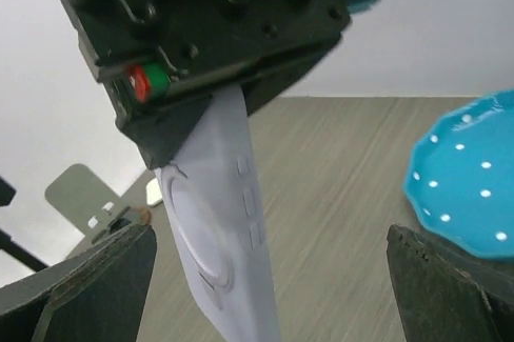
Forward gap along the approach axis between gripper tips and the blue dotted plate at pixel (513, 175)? About 14.8 cm
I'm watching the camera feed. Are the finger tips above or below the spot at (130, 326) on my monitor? Above
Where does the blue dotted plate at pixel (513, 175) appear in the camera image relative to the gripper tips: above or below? Above
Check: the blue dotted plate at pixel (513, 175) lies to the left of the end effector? Nope
